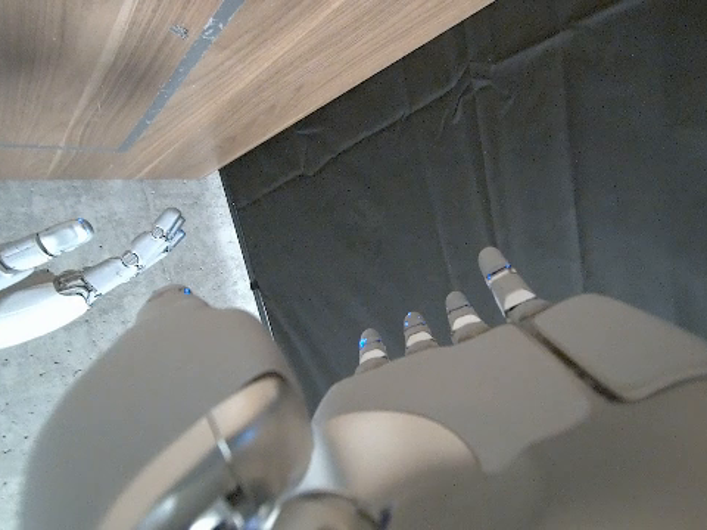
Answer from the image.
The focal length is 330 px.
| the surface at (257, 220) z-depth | 94.1cm |
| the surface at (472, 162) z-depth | 47.0cm |
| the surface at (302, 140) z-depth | 73.1cm |
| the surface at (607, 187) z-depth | 36.3cm |
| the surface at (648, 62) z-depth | 32.3cm |
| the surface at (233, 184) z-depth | 99.7cm |
